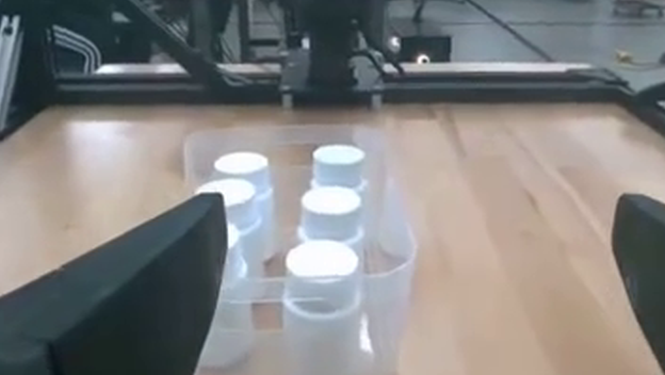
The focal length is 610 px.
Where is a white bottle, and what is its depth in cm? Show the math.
Pixel: (321, 298)
Endpoints: (284, 321), (361, 317)
Span in the image = sqrt((361 - 284)^2 + (321 - 317)^2) = 77 px
Actual span ≈ 3.8 cm
Depth = focal length * actual span / span in the image = 610 * 3.8 / 77 = 30.1 cm
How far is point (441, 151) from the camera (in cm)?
61.9
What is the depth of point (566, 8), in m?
5.08
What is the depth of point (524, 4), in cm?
521.1
